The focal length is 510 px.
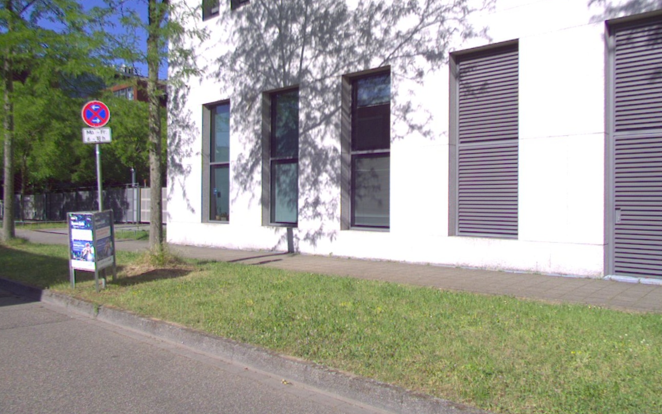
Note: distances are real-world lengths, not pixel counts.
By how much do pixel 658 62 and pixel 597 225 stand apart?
282cm

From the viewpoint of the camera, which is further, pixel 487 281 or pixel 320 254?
pixel 320 254

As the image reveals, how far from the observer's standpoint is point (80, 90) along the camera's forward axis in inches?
740

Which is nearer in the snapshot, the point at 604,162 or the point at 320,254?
the point at 604,162

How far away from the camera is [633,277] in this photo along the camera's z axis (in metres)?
8.78

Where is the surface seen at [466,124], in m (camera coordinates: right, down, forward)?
(2.86, -1.70, 10.83)

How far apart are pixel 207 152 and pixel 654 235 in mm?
12805

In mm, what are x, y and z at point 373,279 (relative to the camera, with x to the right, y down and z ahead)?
(773, 1252, 9284)

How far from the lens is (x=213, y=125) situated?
56.3ft

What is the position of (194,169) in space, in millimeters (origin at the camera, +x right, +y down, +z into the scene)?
(-4502, -1222, 16939)

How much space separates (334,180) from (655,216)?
6.89 m

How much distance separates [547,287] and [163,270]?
22.1 feet

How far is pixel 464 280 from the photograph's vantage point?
8896 mm

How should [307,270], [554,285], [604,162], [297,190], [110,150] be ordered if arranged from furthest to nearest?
[110,150], [297,190], [307,270], [604,162], [554,285]

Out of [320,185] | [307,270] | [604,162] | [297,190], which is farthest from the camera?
[297,190]

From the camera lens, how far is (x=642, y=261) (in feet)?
28.7

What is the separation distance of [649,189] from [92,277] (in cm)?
1009

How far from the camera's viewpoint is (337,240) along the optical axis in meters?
12.8

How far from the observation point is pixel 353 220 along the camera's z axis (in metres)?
13.2

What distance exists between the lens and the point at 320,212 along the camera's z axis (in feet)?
43.5

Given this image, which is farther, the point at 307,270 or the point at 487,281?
the point at 307,270

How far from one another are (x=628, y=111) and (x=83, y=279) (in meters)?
10.2

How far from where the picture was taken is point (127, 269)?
32.3 ft
